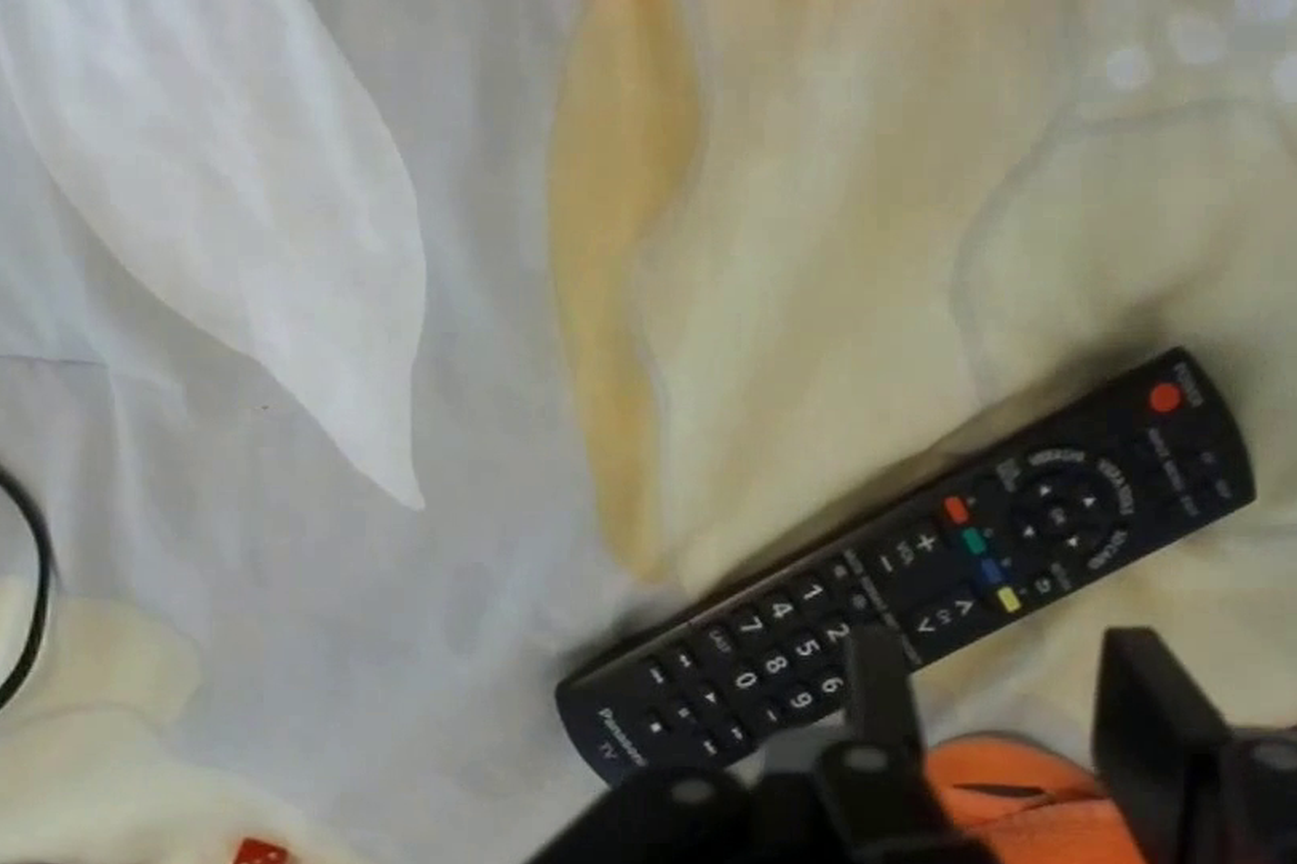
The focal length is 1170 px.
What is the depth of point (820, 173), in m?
0.307
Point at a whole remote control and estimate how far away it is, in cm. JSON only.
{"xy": [908, 561], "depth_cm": 33.2}
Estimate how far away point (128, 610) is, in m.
0.363
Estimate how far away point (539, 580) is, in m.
0.351
